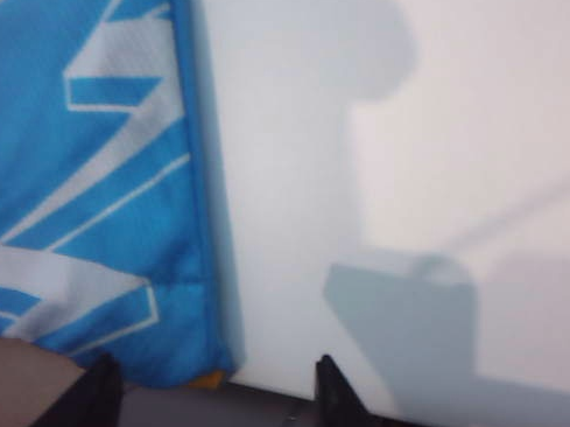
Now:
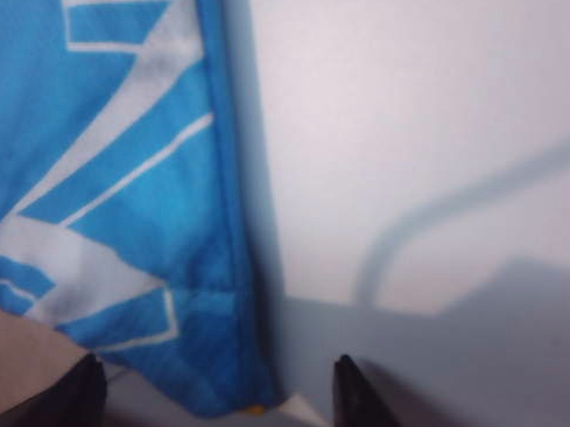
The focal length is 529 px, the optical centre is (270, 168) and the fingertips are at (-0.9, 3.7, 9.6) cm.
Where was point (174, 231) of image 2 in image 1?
[157, 239]
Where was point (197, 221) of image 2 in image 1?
[177, 229]
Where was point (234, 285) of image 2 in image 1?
[204, 277]
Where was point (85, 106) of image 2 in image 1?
[79, 152]
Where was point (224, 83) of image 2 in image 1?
[198, 134]
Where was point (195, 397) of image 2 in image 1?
[169, 371]
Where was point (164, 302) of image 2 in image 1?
[147, 296]
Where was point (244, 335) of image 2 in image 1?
[210, 316]
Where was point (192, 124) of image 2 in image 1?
[174, 161]
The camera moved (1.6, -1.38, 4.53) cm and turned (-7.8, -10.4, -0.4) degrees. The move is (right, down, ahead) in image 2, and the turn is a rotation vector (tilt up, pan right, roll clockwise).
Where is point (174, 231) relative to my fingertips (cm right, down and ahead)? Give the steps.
Match in image 1: (157, 239)
Lens distortion: small
With the camera's turn undone = (157, 239) rotated by (7.8, 10.4, 0.4) degrees = (255, 165)
Shift in x = 255 − 174 = 81 px
Pixels from centre = 255 − 270 = -15 px
Depth = (focal length × move right − pixels from centre × move ahead) / shift = (529 × 1.6 − (-15) × 4.53) / 81 = (846.4 − (-67.95)) / 81 = 914.35 / 81 = 11.3 cm
Right of the camera = (x − centre x) × depth / focal length = (174 − 270) × 11.3 / 529 = -2.1 cm
Down from the camera = (y − centre y) × depth / focal length = (231 − 168) × 11.3 / 529 = 1.3 cm
Offset = (right, down, depth) − fingertips = (-2.1, 1.3, 11.3) − (-0.9, 3.7, 9.6) = (-1.2, -2.4, 1.7) cm
Between the fingers? no
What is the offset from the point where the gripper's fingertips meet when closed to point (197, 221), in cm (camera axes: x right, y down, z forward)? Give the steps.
Match in image 1: (177, 229)
Lens distortion: small
With the camera's turn undone = (177, 229) rotated by (7.8, 10.4, 0.4) degrees = (274, 156)
Shift in x = 274 − 197 = 77 px
Pixels from centre = 274 − 270 = 4 px
Depth = (focal length × move right − pixels from centre × move ahead) / shift = (529 × 1.6 − 4 × 4.53) / 77 = (846.4 − 18.12) / 77 = 828.28 / 77 = 10.8 cm
Right of the camera = (x − centre x) × depth / focal length = (197 − 270) × 10.8 / 529 = -1.5 cm
Down from the camera = (y − centre y) × depth / focal length = (221 − 168) × 10.8 / 529 = 1.1 cm
Offset = (right, down, depth) − fingertips = (-1.5, 1.1, 10.8) − (-0.9, 3.7, 9.6) = (-0.6, -2.6, 1.2) cm
Between the fingers? no
